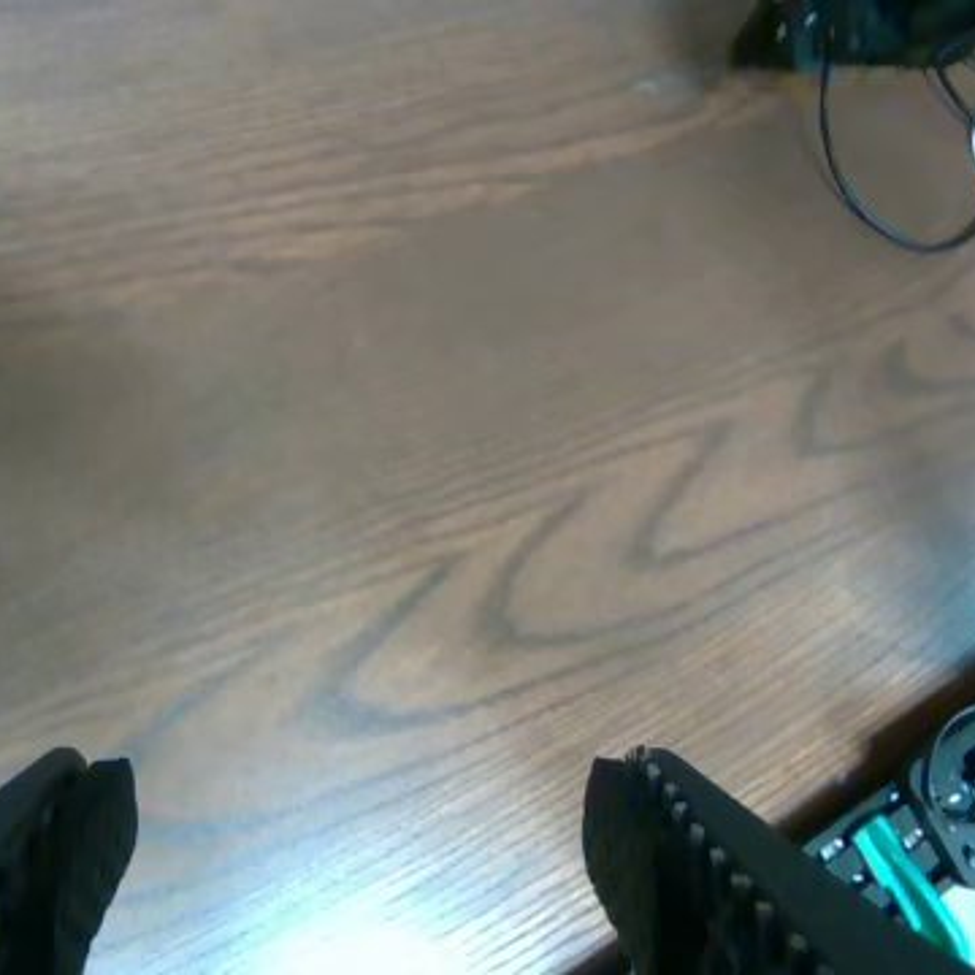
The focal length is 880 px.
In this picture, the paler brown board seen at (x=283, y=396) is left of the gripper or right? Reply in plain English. left
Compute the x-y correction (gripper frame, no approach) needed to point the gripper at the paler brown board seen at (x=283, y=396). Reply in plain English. You'd move 4.3 cm to the left and 8.8 cm down.
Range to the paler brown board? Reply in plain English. 46.2 cm.
